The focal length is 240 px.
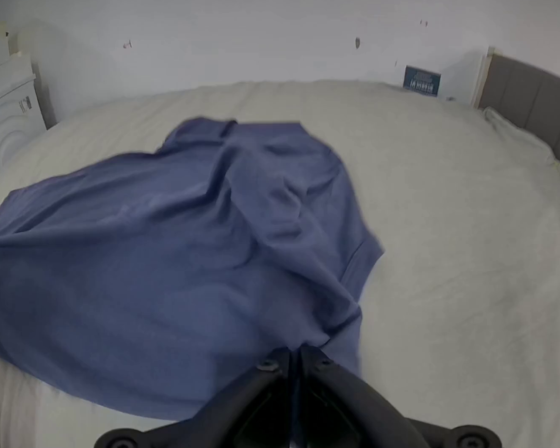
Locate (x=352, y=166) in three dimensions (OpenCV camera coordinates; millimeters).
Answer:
(89, -73, 285)

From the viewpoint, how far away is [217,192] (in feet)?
0.786

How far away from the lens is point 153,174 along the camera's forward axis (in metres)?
0.263

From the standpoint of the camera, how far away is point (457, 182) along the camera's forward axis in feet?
0.880

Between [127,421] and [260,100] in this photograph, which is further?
[260,100]

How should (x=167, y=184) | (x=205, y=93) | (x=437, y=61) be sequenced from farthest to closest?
1. (x=437, y=61)
2. (x=205, y=93)
3. (x=167, y=184)

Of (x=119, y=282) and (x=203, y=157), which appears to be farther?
(x=203, y=157)

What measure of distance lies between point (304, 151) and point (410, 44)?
92.6cm

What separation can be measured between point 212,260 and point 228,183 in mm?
86

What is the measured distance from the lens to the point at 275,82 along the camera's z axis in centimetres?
74.4

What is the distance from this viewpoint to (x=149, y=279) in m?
0.176

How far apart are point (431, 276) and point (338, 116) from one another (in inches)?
14.16

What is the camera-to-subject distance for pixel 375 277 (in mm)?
171

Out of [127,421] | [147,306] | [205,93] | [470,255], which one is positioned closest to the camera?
[127,421]

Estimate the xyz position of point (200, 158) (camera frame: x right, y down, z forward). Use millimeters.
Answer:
(-98, -81, 281)

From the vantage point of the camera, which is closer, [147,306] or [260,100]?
[147,306]

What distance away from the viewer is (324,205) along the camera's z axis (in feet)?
0.728

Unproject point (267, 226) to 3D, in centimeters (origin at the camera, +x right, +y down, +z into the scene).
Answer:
(-1.0, 0.2, 19.6)

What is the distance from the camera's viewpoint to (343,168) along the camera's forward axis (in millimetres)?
262

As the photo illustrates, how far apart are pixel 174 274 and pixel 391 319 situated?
16.8cm

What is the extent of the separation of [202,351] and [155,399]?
0.046 meters

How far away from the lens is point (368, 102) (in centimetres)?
54.0

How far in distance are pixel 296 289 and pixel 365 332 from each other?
5.6 cm
